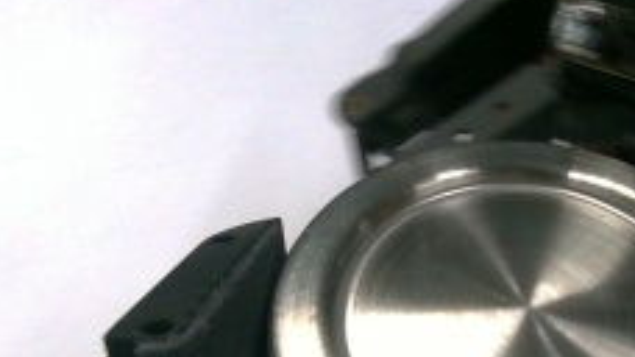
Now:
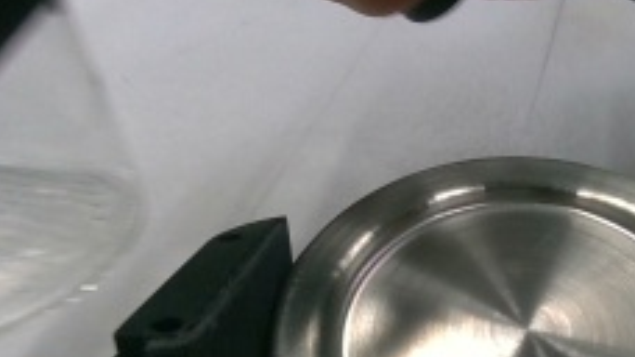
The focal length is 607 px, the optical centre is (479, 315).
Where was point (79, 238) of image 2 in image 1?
hidden
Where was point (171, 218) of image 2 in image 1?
hidden
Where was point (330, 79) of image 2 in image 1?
[320, 154]
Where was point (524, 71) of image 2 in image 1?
hidden
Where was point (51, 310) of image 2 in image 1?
out of view
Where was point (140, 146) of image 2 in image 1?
[159, 243]
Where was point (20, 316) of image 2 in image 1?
out of view
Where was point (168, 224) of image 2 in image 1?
hidden
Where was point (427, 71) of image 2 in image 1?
hidden
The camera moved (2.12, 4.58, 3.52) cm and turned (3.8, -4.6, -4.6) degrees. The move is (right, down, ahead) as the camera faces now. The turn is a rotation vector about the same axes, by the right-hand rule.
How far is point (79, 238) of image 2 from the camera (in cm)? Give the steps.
Same point in image 1: hidden, so can't triangulate
Estimated depth ≈ 21.7 cm
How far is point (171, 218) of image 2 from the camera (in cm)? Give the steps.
Same point in image 1: hidden, so can't triangulate
Estimated depth ≈ 22.5 cm
